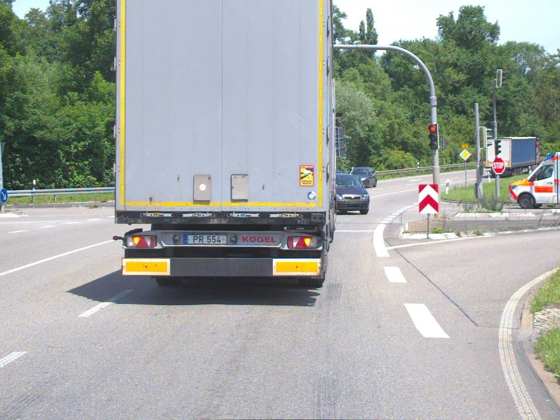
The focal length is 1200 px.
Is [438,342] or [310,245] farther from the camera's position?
[310,245]

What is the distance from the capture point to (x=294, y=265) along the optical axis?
46.3 ft

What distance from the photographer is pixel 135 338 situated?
457 inches

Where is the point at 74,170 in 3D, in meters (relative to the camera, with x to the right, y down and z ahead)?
(-12.13, -2.33, 70.61)

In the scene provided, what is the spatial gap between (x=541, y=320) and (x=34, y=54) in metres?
57.8

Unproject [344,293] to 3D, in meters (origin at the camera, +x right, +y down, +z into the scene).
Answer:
(0.89, 1.13, 16.43)

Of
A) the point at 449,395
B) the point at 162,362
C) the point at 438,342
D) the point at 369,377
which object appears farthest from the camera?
the point at 438,342

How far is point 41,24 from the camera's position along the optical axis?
6709cm

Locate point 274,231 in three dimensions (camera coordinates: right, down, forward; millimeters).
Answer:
(-76, 316, 17440)

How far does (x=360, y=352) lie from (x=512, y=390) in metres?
2.30

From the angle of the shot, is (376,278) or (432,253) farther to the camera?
(432,253)

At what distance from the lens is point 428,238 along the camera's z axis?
3016 cm

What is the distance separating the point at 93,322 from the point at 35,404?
453cm

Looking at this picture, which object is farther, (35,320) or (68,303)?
(68,303)

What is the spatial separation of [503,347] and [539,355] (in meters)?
0.58

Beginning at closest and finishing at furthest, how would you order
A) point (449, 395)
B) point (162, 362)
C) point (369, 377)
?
point (449, 395) → point (369, 377) → point (162, 362)

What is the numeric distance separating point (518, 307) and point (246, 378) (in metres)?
6.12

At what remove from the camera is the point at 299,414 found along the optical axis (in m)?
7.95

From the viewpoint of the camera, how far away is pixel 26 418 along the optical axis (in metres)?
7.79

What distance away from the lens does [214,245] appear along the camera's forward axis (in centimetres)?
1427

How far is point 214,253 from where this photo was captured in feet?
49.2

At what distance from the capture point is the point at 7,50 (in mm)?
65505

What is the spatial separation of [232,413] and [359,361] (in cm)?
258
